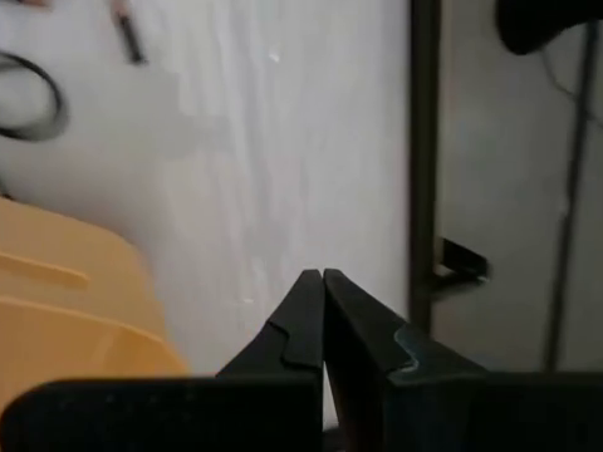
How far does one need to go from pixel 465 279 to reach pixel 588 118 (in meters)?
1.519

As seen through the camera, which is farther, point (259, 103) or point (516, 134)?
point (516, 134)

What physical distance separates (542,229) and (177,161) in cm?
166.5

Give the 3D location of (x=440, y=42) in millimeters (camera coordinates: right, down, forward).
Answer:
(112, -150, 336)

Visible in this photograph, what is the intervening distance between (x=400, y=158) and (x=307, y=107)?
0.099 m

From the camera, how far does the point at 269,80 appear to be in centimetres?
31.2

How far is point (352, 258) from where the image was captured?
38.2 centimetres

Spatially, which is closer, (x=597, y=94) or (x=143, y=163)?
(x=143, y=163)

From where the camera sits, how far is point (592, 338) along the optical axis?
1916mm

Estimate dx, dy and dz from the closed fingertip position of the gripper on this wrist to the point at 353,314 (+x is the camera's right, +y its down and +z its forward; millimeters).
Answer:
(4, -2, -30)

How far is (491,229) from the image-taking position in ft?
5.036

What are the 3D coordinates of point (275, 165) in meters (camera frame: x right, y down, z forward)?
(-0.021, -0.050, 0.333)

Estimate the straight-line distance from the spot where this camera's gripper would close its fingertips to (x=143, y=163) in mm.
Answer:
235

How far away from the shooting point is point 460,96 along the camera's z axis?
133.6 cm

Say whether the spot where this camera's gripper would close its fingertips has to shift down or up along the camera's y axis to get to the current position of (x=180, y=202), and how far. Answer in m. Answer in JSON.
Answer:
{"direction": "up", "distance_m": 0.037}

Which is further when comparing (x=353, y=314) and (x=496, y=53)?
(x=496, y=53)

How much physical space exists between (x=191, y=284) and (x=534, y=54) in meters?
1.493

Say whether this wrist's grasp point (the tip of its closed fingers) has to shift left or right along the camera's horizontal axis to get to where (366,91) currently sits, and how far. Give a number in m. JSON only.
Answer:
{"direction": "right", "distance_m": 0.047}

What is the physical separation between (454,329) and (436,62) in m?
1.470

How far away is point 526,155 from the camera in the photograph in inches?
58.61

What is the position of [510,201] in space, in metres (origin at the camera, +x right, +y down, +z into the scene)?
(0.764, -0.090, 1.527)

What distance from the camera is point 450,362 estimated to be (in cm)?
6.2

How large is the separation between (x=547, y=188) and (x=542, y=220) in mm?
123

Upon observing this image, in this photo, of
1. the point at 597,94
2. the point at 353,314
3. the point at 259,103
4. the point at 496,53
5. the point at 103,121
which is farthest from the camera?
the point at 597,94

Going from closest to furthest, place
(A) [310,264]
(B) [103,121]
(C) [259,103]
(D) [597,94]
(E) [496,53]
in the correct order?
(B) [103,121] < (C) [259,103] < (A) [310,264] < (E) [496,53] < (D) [597,94]

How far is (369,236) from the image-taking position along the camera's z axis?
0.382 m

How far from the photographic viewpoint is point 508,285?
164.4 cm
